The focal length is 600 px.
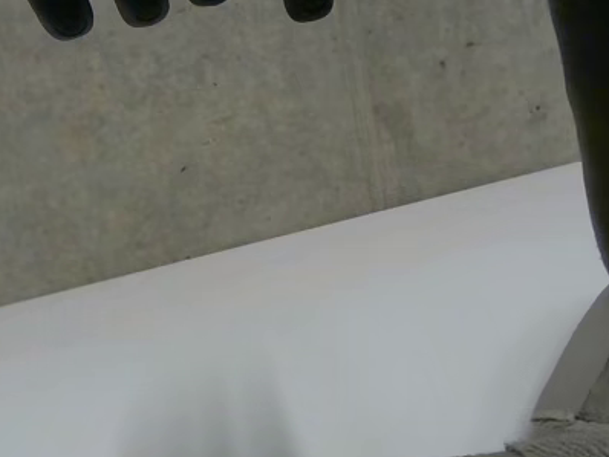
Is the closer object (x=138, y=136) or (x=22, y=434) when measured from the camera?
(x=22, y=434)

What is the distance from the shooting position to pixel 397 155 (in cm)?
69.3

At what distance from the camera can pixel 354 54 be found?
0.65 metres

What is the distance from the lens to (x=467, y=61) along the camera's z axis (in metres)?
0.68

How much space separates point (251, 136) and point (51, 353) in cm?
29.3

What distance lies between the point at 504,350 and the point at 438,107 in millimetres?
368

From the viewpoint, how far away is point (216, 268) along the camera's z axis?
0.64m

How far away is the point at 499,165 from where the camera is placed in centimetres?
72.1

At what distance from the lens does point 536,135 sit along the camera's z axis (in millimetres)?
719

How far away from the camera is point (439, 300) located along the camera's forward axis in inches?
18.66

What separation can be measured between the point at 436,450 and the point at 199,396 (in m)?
0.17

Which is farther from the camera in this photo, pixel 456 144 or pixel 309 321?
pixel 456 144

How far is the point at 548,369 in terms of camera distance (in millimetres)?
361

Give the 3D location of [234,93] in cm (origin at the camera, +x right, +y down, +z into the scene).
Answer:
(-7.4, -14.5, 64.0)

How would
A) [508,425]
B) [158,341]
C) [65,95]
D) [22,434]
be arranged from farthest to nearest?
1. [65,95]
2. [158,341]
3. [22,434]
4. [508,425]

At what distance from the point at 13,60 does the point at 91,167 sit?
5.06 inches

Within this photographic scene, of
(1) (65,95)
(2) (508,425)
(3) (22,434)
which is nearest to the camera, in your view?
(2) (508,425)

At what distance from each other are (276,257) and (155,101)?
207 millimetres

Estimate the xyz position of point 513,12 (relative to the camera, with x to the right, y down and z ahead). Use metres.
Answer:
(0.241, -0.249, 0.669)

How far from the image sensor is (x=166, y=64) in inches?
24.35

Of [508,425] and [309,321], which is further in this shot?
[309,321]

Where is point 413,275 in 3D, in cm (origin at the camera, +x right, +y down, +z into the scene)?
(9.6, 4.1, 52.6)

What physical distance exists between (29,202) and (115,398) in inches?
11.48
